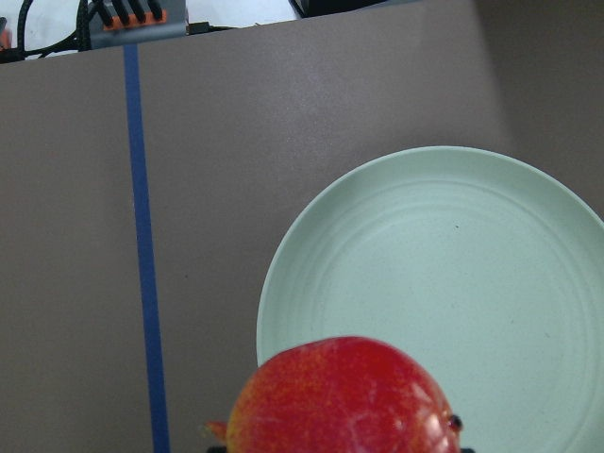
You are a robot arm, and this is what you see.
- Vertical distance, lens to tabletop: 0.287 m.
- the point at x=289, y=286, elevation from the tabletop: 0.025 m.
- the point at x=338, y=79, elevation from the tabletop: 0.000 m.
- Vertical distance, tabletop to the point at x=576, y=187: 0.000 m.
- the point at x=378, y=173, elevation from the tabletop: 0.026 m.
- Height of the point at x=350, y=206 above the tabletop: 0.021 m.
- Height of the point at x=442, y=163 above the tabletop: 0.021 m.
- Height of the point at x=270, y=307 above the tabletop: 0.026 m.
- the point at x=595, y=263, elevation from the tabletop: 0.017 m.
